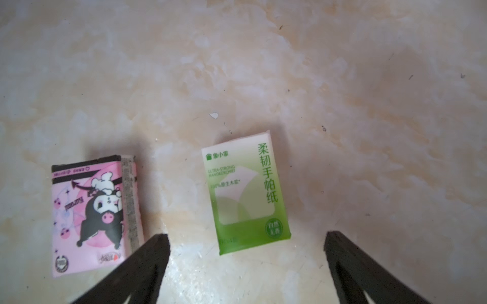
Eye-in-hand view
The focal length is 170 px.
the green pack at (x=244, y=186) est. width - 51 millimeters
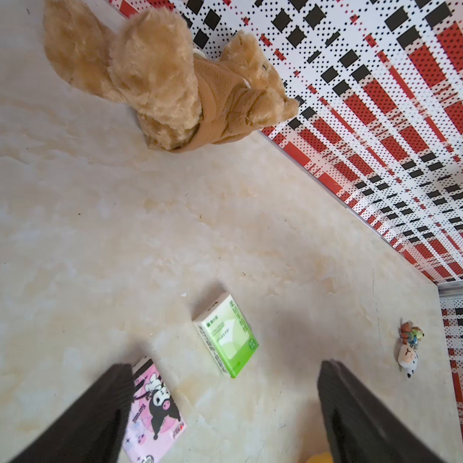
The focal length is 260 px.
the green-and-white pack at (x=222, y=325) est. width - 55 millimeters
